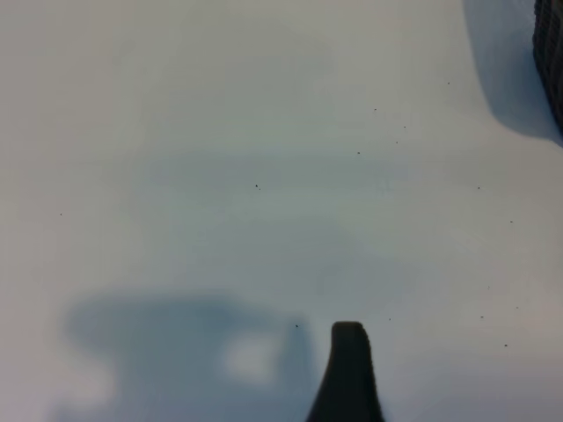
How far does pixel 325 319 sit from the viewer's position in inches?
13.55

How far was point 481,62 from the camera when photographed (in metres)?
0.479

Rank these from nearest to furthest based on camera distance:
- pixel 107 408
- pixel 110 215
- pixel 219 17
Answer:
1. pixel 107 408
2. pixel 110 215
3. pixel 219 17

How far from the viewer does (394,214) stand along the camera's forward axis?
38.7 centimetres

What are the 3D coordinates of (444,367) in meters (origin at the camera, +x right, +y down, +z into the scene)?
(0.112, 0.120, 0.325)

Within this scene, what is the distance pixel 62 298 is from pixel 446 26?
46.9 cm

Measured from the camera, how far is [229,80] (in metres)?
0.465

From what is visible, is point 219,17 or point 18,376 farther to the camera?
point 219,17

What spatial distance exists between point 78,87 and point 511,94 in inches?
17.01

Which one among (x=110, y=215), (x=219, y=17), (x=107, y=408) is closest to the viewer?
(x=107, y=408)

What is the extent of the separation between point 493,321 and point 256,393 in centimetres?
18.2

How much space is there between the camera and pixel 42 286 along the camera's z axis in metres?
0.356

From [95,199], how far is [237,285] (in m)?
0.148

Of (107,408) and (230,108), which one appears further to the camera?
(230,108)

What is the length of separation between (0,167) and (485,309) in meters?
0.430

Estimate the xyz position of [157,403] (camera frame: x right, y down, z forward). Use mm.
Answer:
(-88, 138, 310)

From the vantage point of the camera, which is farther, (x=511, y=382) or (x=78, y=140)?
(x=78, y=140)

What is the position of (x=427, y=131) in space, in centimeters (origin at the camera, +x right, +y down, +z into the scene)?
(13.1, -6.4, 42.8)

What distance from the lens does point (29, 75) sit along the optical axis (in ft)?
1.543

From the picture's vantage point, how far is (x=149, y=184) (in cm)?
40.5

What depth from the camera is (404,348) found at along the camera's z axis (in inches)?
13.05

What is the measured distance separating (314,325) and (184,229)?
0.438 feet

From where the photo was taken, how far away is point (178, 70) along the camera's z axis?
0.472m
